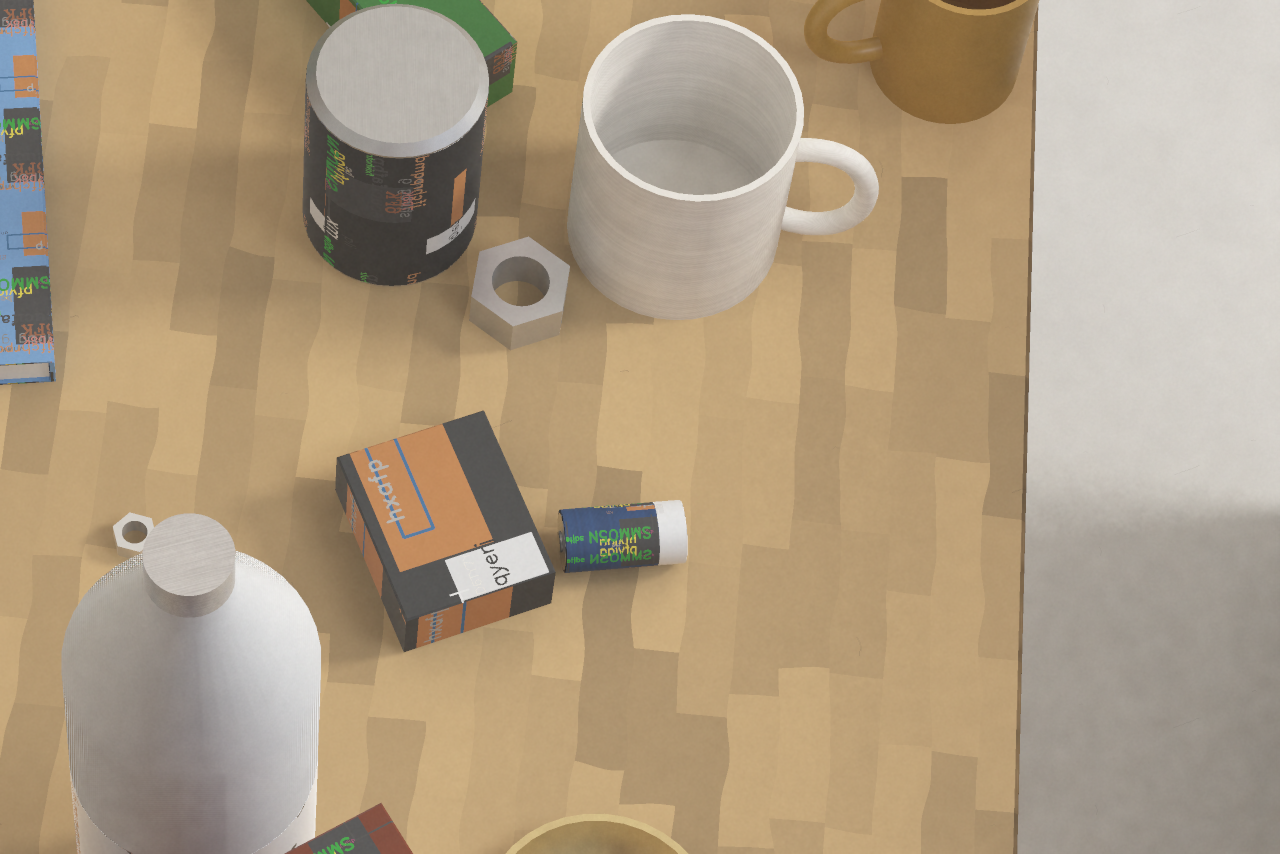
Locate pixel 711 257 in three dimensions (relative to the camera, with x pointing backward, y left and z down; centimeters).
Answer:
(-173.5, -3.0, -7.0)

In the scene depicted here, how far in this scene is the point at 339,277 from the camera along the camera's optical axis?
5.820 ft

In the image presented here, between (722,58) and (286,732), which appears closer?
(286,732)

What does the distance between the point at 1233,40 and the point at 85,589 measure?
3.924ft

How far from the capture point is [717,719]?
1690 millimetres

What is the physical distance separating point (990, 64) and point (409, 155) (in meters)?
0.274

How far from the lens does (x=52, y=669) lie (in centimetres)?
167.6

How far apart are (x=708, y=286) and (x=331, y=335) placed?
159 millimetres

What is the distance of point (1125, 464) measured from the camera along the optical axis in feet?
8.279

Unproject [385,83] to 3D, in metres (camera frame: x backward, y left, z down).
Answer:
(-1.691, 0.102, -0.138)

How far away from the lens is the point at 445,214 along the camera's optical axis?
1.732m

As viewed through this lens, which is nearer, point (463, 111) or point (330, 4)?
point (463, 111)

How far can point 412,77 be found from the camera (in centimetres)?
169.4

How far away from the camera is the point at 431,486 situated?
1696 mm

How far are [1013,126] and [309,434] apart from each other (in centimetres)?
34.4

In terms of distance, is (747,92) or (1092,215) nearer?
(747,92)

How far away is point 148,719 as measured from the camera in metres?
1.395

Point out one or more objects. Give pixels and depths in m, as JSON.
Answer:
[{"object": "nut", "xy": [529, 270], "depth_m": 1.771}, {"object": "battery", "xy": [622, 536], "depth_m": 1.698}]
